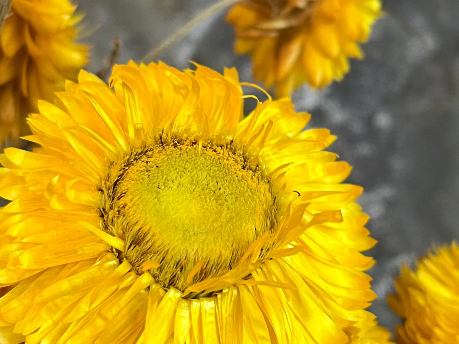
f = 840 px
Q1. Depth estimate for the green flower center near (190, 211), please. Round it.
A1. Maybe 10 cm.

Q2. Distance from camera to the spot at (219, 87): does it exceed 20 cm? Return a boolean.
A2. false

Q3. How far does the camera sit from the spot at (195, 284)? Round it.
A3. The camera is 10 cm from the spot at (195, 284).

